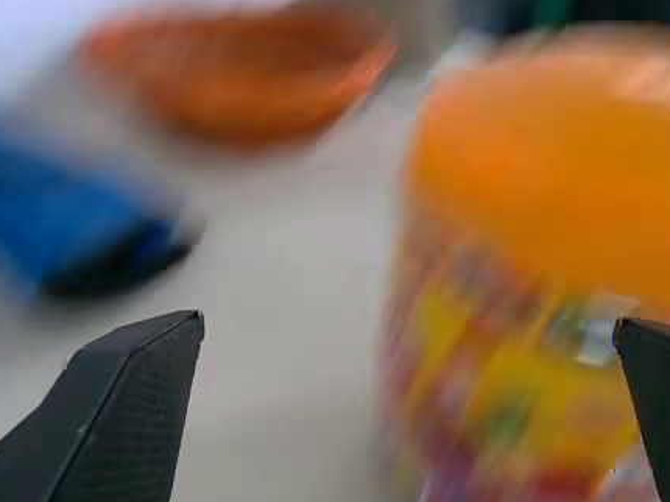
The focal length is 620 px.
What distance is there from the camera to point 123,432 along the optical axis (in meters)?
0.069

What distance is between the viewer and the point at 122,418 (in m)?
0.069

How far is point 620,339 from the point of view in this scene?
0.340ft

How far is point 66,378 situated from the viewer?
0.072m

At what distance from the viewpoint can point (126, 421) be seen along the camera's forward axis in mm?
70

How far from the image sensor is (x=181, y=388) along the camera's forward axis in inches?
3.61
